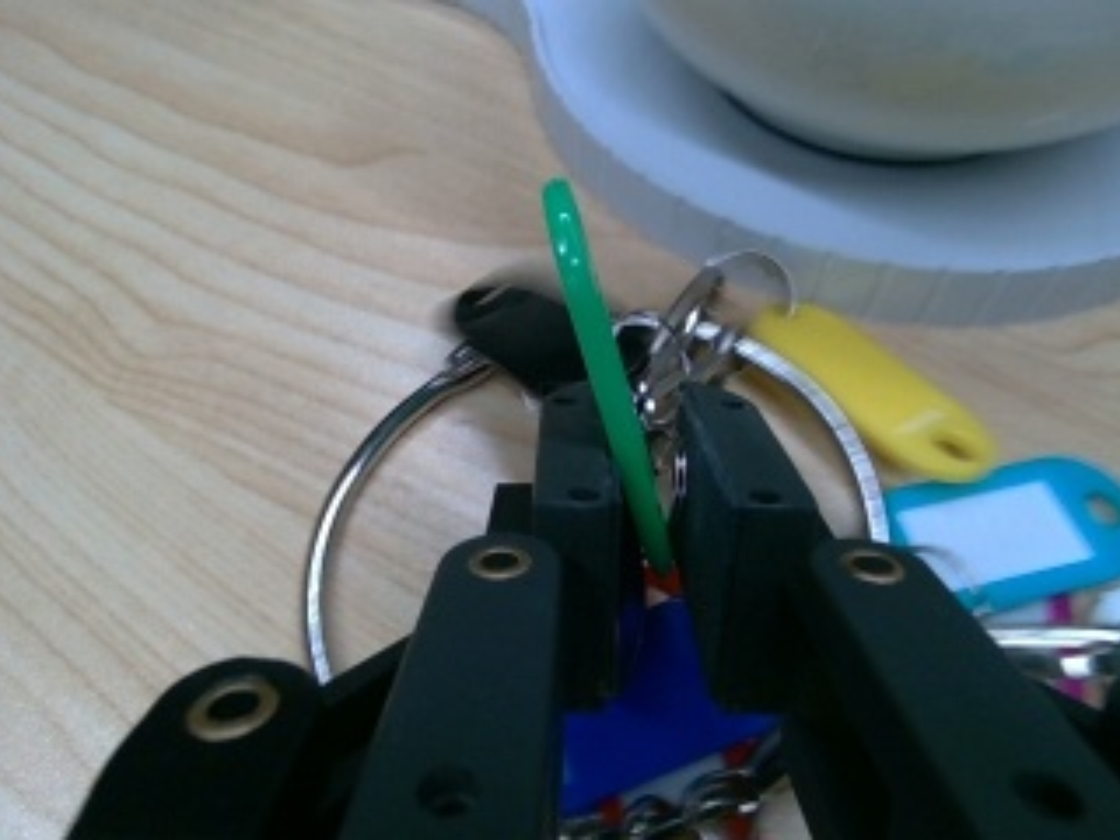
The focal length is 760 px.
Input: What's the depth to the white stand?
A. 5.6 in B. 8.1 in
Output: A. 5.6 in
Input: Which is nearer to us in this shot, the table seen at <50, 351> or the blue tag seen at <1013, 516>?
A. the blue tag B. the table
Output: A. the blue tag
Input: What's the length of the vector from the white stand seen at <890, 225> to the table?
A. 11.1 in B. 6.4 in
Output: B. 6.4 in
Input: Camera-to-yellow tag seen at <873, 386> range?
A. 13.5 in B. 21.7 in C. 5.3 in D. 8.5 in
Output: C. 5.3 in
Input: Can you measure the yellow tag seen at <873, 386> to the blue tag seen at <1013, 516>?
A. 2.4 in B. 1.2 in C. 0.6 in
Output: B. 1.2 in
